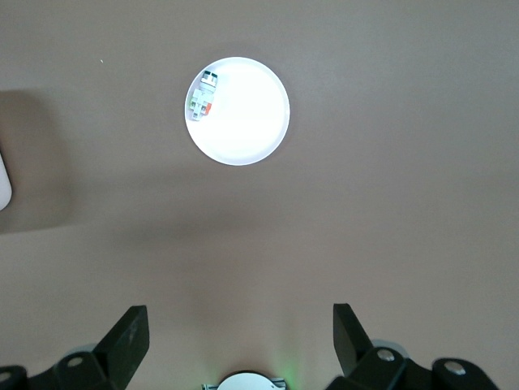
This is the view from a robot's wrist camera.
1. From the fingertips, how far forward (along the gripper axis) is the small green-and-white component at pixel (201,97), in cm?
38.5 centimeters
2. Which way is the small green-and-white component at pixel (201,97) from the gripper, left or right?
left
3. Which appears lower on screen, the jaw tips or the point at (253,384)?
the point at (253,384)
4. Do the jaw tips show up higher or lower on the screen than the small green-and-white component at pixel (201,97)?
lower
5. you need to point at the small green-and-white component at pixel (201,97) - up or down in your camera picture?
up
